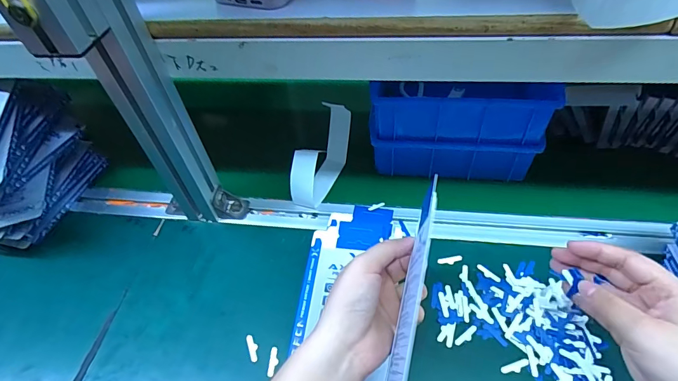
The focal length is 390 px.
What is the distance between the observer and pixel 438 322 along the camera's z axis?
37.7 cm

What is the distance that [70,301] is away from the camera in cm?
43.4

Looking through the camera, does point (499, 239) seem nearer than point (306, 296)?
No

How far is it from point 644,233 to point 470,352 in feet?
0.770

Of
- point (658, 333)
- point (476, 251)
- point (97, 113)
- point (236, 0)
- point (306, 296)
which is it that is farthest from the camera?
point (97, 113)

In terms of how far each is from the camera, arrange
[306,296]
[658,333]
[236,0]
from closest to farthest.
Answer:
[658,333], [236,0], [306,296]

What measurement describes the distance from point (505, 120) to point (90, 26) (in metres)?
0.385

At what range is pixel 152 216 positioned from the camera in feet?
1.598

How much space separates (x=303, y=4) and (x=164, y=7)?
0.415 feet

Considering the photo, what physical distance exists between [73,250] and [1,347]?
11.8 centimetres

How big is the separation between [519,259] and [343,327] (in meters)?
0.230

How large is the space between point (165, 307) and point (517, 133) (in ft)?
1.391

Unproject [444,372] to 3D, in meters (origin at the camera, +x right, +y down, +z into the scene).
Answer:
(0.095, 0.165, 0.350)

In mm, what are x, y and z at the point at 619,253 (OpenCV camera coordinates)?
(219, 49, 302)

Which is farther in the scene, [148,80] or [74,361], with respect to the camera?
[74,361]

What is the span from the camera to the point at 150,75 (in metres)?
0.341

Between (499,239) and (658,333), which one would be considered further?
(499,239)

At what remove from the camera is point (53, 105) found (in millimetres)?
469

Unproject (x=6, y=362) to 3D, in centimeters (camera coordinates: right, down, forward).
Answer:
(-33.5, 17.4, 38.9)

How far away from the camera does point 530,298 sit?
1.234ft

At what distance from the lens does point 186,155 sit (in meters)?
0.405

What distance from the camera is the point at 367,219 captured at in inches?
17.74

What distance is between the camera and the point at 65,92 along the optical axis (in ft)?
1.566
